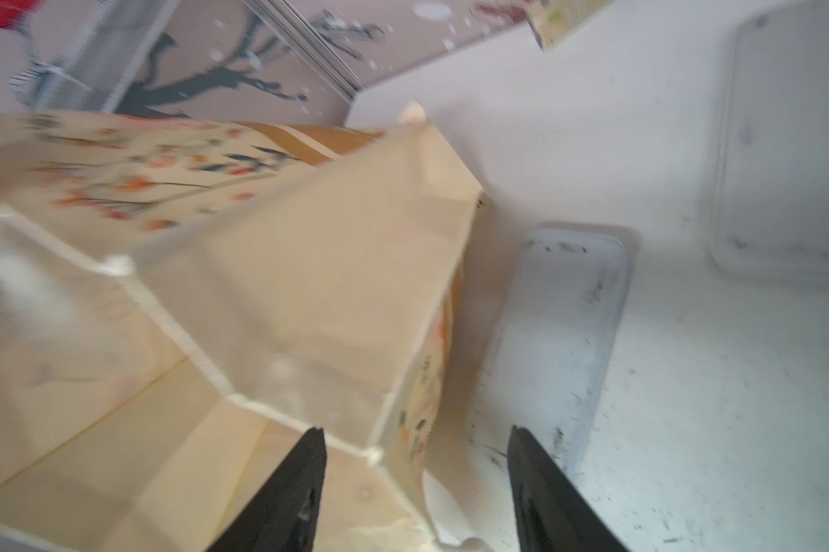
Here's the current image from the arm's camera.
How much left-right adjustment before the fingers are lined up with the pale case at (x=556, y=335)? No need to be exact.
Right: 0.11 m

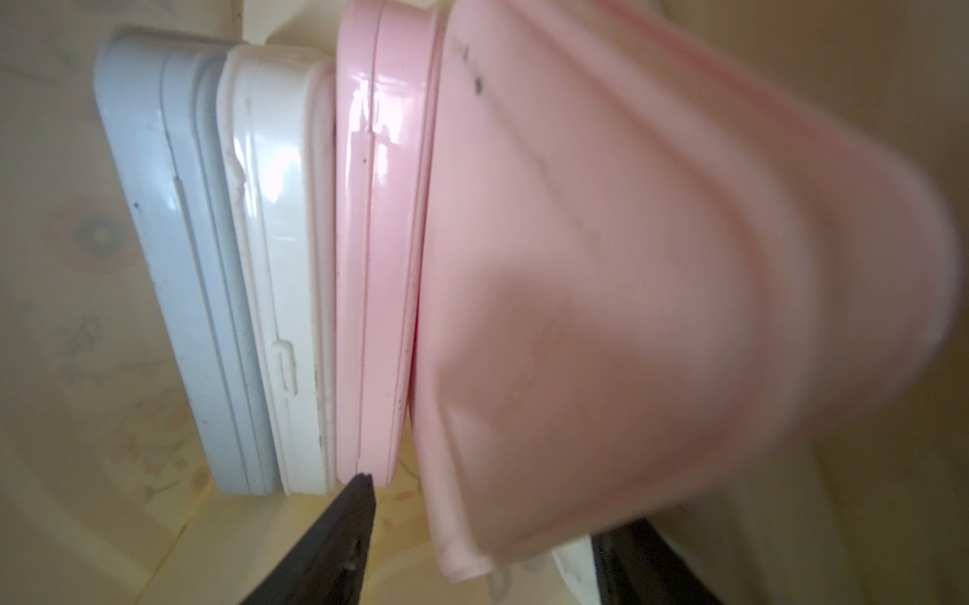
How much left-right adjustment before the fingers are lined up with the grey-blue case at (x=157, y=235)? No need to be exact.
Left: 0.11 m

